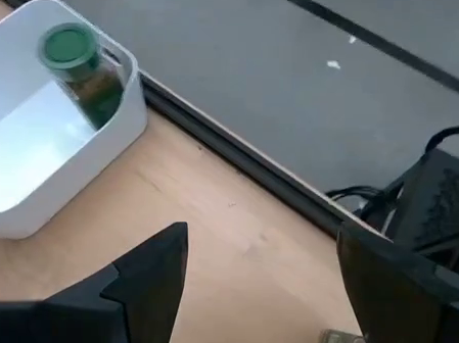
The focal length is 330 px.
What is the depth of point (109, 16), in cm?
151.4
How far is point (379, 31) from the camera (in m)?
1.48
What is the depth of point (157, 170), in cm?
32.8
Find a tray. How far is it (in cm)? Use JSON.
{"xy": [6, 151], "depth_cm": 33.2}
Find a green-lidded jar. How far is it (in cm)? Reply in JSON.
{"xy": [77, 63], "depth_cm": 24.0}
